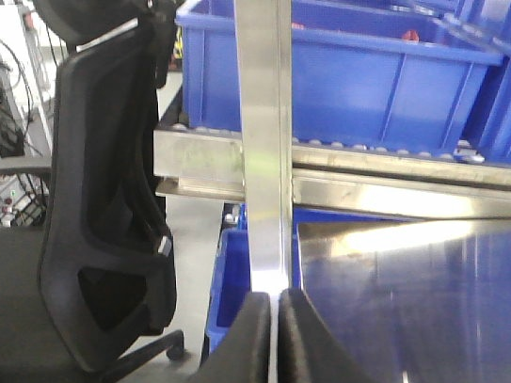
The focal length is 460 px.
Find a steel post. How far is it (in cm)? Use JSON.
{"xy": [265, 141], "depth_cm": 58.8}
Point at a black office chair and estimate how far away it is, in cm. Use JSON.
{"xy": [97, 215], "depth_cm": 82.0}
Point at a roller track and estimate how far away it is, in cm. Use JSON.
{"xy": [380, 165], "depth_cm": 66.7}
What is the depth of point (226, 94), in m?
0.701
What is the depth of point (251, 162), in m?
0.602
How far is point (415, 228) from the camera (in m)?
0.643
